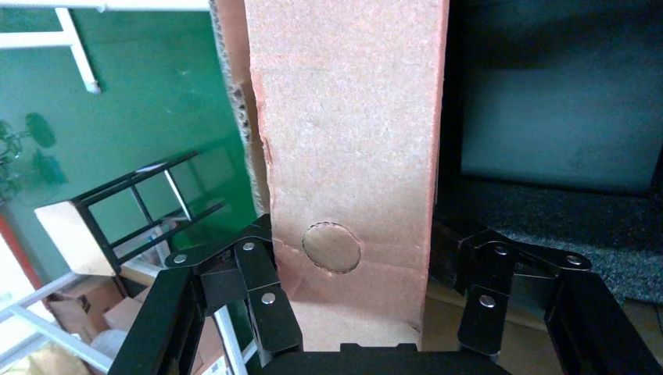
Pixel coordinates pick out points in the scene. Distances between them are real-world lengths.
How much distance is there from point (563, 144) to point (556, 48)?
0.288 feet

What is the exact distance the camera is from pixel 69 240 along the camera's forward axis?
3.956 ft

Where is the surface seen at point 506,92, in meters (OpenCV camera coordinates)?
(0.167, -0.095, 0.325)

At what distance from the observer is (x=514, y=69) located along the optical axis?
31.4 cm

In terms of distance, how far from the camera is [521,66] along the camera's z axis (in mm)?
311

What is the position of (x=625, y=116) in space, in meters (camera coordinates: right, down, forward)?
(0.251, -0.065, 0.288)

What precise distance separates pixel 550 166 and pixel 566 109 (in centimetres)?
5.5

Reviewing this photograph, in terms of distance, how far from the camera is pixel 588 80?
292 millimetres

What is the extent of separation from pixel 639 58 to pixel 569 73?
0.045 m

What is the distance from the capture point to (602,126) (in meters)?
0.299

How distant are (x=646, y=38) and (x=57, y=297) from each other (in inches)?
68.13

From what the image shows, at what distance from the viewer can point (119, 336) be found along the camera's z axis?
42.66 inches

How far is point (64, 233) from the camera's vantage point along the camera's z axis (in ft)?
3.924

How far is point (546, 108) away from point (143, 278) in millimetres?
1445

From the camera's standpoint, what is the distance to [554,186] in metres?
0.333

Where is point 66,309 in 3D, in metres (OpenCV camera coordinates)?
(-1.006, 0.447, 1.273)

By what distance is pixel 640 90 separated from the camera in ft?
0.911
